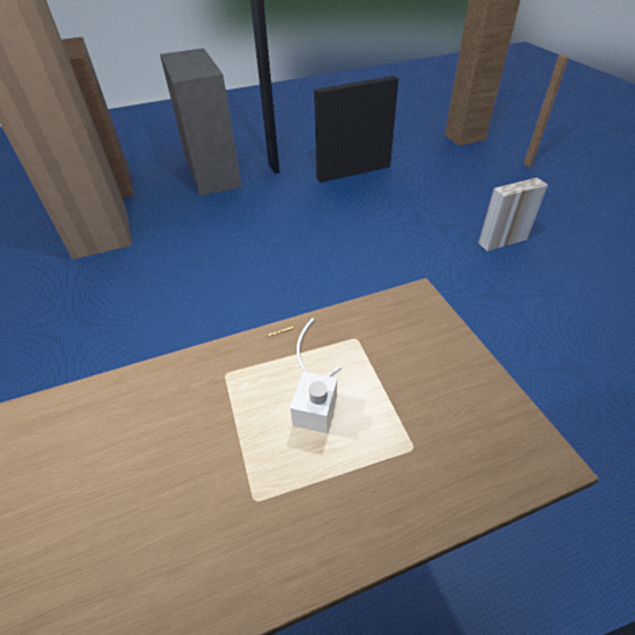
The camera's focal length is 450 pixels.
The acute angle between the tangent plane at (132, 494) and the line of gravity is 90°.
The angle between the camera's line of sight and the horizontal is 46°.
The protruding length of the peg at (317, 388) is 0.027m.
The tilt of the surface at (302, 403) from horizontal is 1°.
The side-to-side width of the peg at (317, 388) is 0.035m.
